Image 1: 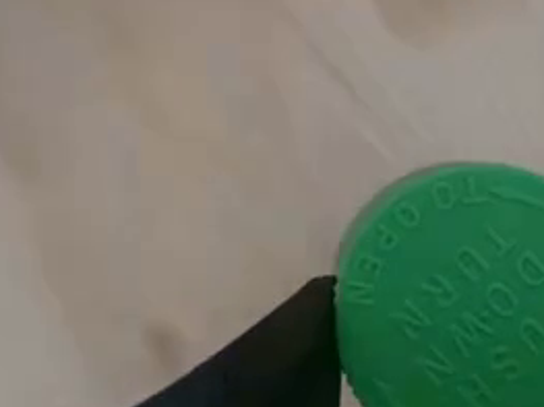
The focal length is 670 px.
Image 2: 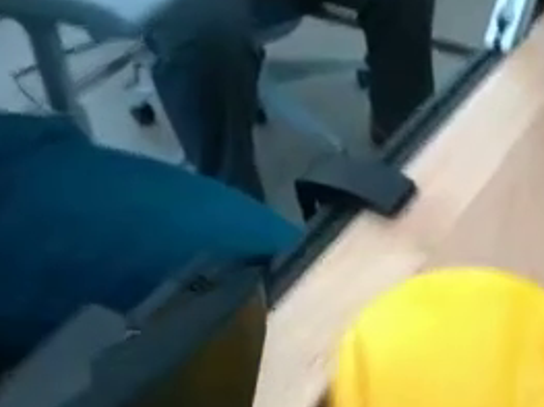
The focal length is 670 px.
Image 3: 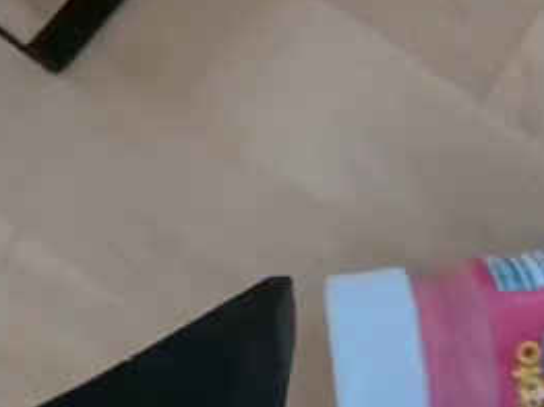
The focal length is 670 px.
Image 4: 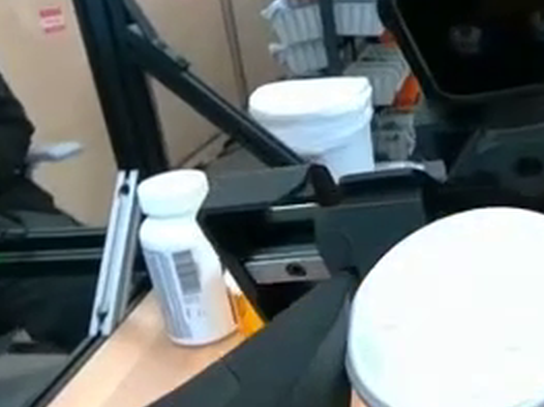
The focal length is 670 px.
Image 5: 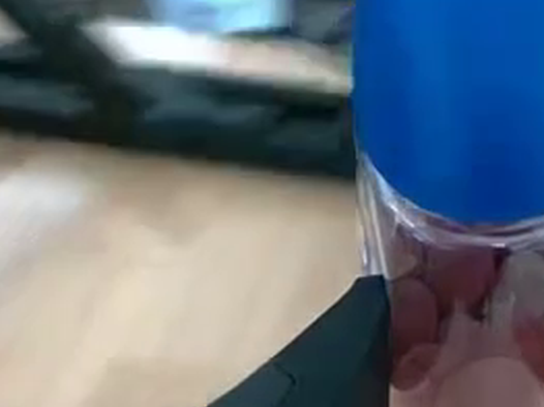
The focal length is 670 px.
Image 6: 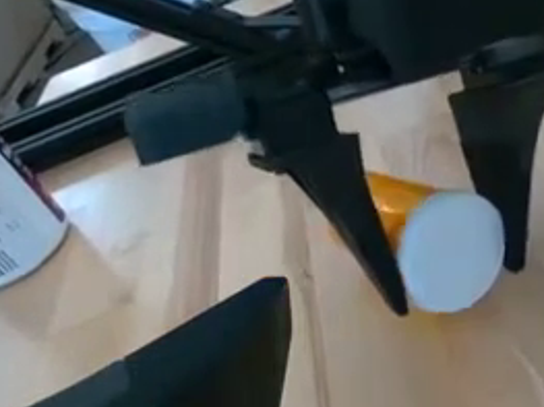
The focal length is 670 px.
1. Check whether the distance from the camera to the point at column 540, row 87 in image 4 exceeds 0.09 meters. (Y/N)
Y.
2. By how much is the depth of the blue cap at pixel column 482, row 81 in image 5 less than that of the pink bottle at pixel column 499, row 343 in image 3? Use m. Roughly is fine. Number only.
0.05
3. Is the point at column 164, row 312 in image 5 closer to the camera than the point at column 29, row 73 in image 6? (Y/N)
Y.
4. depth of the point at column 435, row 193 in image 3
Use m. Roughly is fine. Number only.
0.17
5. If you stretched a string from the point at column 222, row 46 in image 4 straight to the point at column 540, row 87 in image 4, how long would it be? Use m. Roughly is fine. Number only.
3.76
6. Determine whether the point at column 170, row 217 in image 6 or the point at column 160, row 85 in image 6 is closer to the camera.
point at column 170, row 217 in image 6
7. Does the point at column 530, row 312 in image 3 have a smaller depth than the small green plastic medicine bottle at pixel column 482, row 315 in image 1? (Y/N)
N.
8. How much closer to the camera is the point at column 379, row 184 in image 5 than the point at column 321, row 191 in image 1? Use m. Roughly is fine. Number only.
0.14
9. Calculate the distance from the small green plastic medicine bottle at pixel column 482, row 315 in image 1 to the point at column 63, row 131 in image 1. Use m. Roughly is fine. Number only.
0.20
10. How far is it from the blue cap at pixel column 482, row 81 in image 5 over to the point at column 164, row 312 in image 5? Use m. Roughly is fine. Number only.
0.19
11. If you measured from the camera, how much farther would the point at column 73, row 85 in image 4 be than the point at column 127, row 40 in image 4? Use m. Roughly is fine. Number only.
2.04
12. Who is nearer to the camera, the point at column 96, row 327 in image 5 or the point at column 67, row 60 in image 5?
point at column 96, row 327 in image 5
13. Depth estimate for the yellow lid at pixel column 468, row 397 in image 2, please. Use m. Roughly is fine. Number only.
0.10
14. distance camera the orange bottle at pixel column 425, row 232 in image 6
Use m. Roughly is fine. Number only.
0.23
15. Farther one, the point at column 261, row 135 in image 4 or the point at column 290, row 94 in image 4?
point at column 290, row 94 in image 4
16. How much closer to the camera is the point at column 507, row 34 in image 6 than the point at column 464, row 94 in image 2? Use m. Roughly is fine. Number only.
0.22
